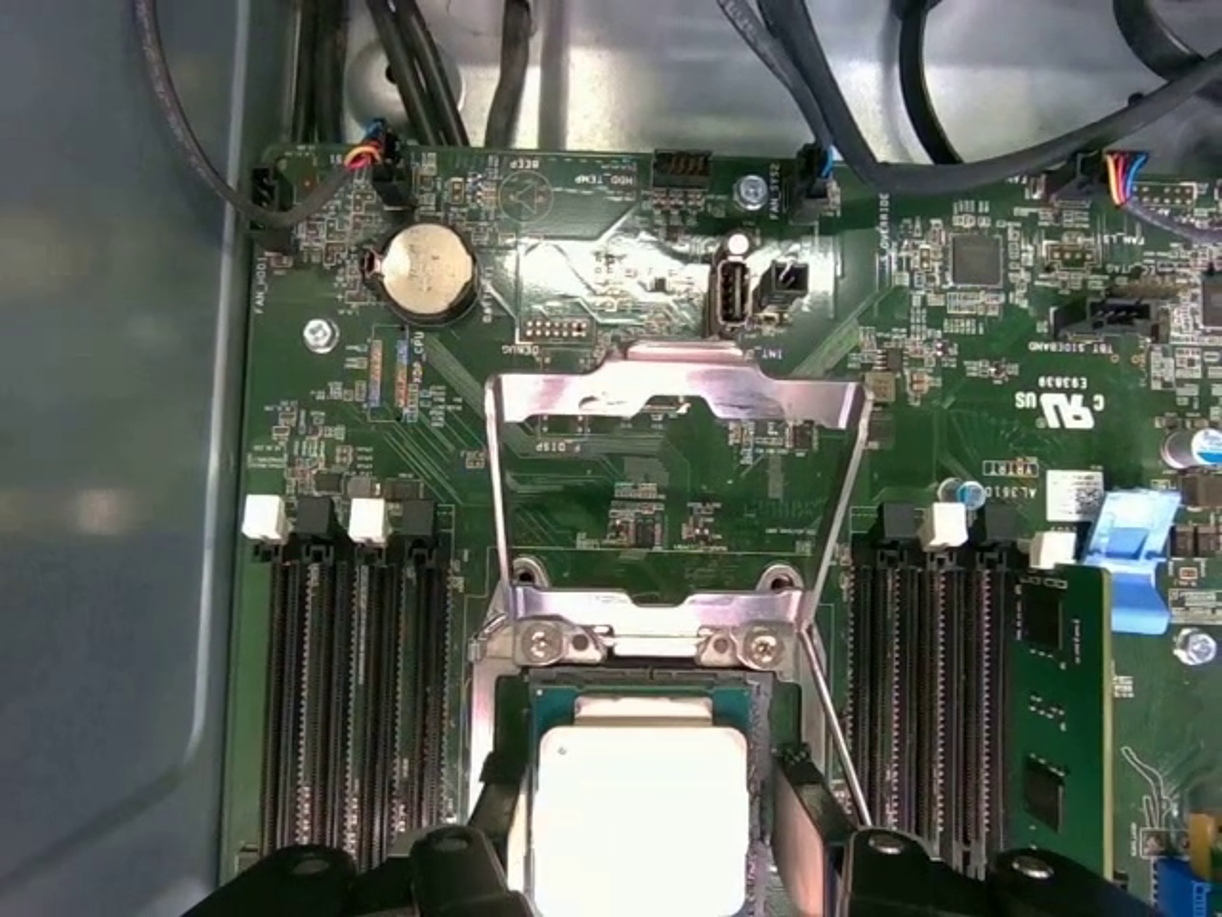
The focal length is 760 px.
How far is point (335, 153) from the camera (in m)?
0.169
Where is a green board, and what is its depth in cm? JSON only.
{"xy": [930, 297], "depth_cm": 17.0}
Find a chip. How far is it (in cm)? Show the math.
Position in the image: (974, 253)
Edges: (951, 259), (1001, 259)
Size in pixels = 1001 − 951 = 50 px
Real size ≈ 1.1 cm
Distance = focal length × real size / size in pixels = 760 × 1.1 / 50 = 16.7 cm
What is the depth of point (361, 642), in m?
0.160
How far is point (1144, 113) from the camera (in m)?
0.159
